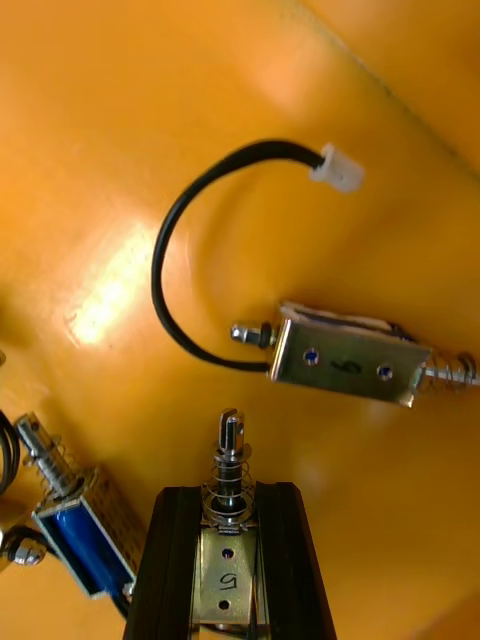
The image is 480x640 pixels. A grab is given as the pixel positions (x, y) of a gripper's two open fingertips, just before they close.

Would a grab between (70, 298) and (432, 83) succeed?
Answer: Yes

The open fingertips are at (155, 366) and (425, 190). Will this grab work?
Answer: Yes

